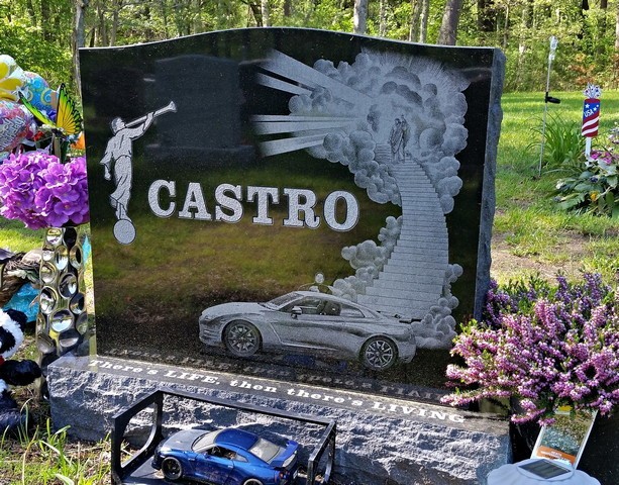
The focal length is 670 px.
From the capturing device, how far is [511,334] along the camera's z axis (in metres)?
2.69

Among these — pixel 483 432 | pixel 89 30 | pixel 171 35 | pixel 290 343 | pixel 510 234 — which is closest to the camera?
pixel 483 432

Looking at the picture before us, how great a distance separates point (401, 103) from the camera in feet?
9.11

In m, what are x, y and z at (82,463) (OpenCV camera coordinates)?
(-1.03, 1.00, 3.04)

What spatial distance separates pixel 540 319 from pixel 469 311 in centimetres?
30

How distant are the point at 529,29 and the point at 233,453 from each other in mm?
31902

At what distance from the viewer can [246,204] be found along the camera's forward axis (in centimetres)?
309

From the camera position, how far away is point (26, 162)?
3.37 metres

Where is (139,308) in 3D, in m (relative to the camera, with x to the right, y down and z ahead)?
(-0.86, 0.33, 3.39)

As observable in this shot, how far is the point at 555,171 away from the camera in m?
8.27

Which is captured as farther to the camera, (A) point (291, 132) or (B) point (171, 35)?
(B) point (171, 35)

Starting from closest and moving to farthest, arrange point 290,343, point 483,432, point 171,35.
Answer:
point 483,432
point 290,343
point 171,35

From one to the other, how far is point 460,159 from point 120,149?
1610mm

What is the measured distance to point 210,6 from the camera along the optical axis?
2988 centimetres

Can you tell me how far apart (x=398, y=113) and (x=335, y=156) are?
326mm

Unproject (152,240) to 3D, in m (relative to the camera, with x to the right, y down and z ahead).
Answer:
(-0.77, -0.01, 3.29)

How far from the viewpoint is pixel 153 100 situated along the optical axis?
3.14 m

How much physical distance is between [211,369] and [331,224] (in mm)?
951

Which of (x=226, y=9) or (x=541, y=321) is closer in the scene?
(x=541, y=321)

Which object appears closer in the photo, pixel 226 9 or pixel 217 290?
pixel 217 290

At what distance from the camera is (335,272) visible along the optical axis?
3.00 m

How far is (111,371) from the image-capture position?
128 inches

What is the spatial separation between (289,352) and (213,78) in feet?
4.28
